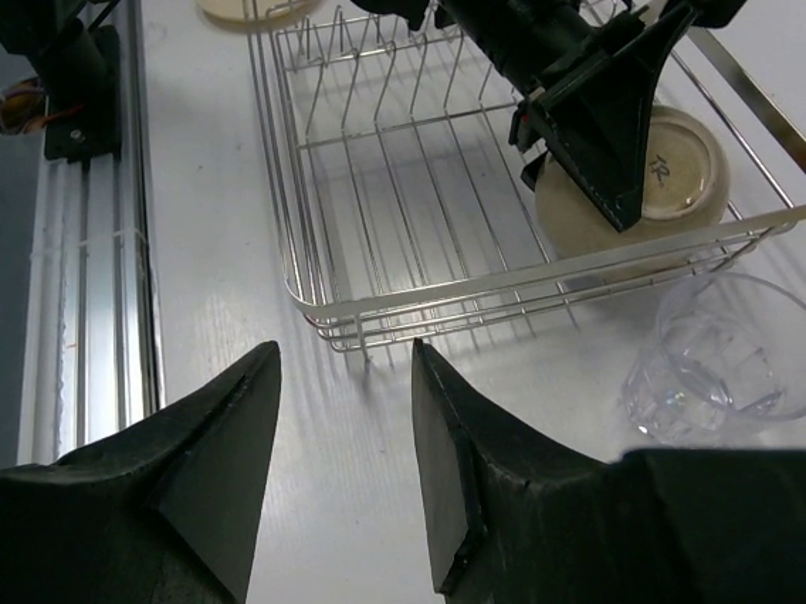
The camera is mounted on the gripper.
Counting only the direction the gripper points, the rack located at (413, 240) is ahead of the jaw tips by 0.230 m.
The along-axis distance from the fingertips to the beige bowl located at (687, 176) works out to 0.192 m.
The lateral offset of the rack from the gripper fingertips is 0.043 m right.
For the fingers to line up with the beige bowl located at (687, 176), the hand should shift 0.203 m right.
